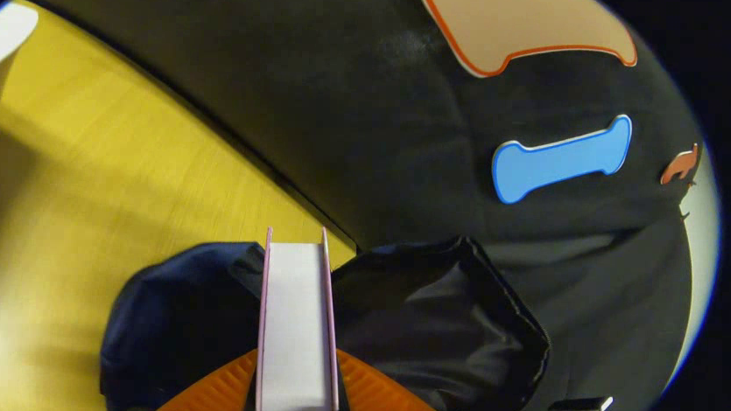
<question>the depth at the pink-covered book at pixel <297, 372>? A rough figure will do. Answer in a sentence.</question>
<answer>Seen from the camera, the pink-covered book at pixel <297, 372> lies at a depth of 98 mm.</answer>
<question>What's the difference between how far pixel <346, 132> is and how far pixel <192, 408> is from the camera? A rough figure will do. Answer in a sentence.</question>
<answer>From the camera, pixel <346, 132> is more distant than pixel <192, 408> by 266 mm.</answer>
<question>So how far away from us is pixel <253, 407> in this picture? A rough figure will do. Answer in a sentence.</question>
<answer>The z-distance from the camera to pixel <253, 407> is 74 mm.</answer>
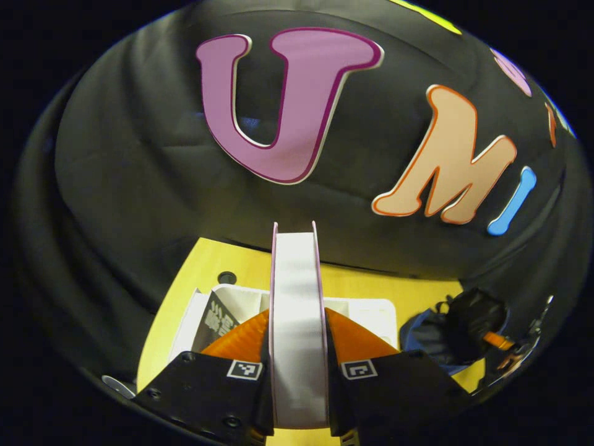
<question>the depth at the schoolbag at pixel <442, 334>? A rough figure will do. Answer in a sentence.</question>
<answer>Seen from the camera, the schoolbag at pixel <442, 334> lies at a depth of 394 mm.</answer>
<question>What's the difference between how far the white bookshelf at pixel <365, 309> is and how far the dark-covered book at pixel <216, 321> is from the camera? A rough figure will do. Answer in a sentence.</question>
<answer>From the camera, the white bookshelf at pixel <365, 309> is more distant than the dark-covered book at pixel <216, 321> by 95 mm.</answer>
<question>So how far away from us is pixel <410, 358> in this picture? A rough figure will do. Answer in a sentence.</question>
<answer>The z-distance from the camera to pixel <410, 358> is 57 mm.</answer>
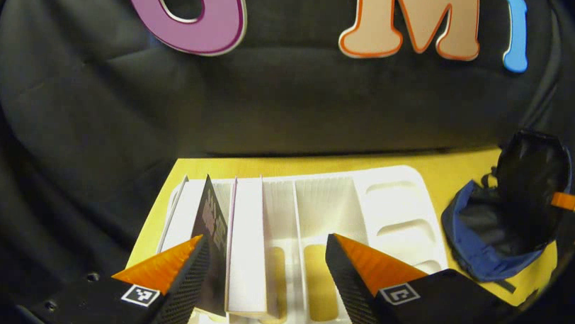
<question>the depth at pixel <331, 183>? A rough figure will do. Answer in a sentence.</question>
<answer>Seen from the camera, pixel <331, 183> lies at a depth of 313 mm.</answer>
<question>So how far away from us is the white book at pixel <248, 246> in this picture? A rough figure will do. Answer in a sentence.</question>
<answer>The z-distance from the camera to the white book at pixel <248, 246> is 191 mm.</answer>
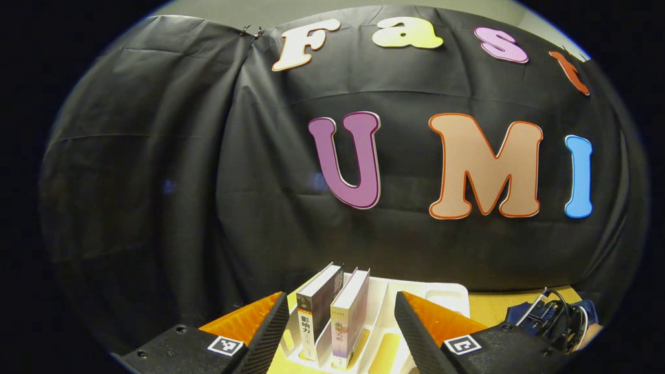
<question>the depth at pixel <423, 230>? A rough figure will do. Answer in a sentence.</question>
<answer>Seen from the camera, pixel <423, 230> lies at a depth of 531 mm.</answer>
<question>So how far away from us is the white bookshelf rack at pixel <440, 293> in this picture? A rough figure will do. Answer in a sentence.</question>
<answer>The z-distance from the camera to the white bookshelf rack at pixel <440, 293> is 339 mm.</answer>
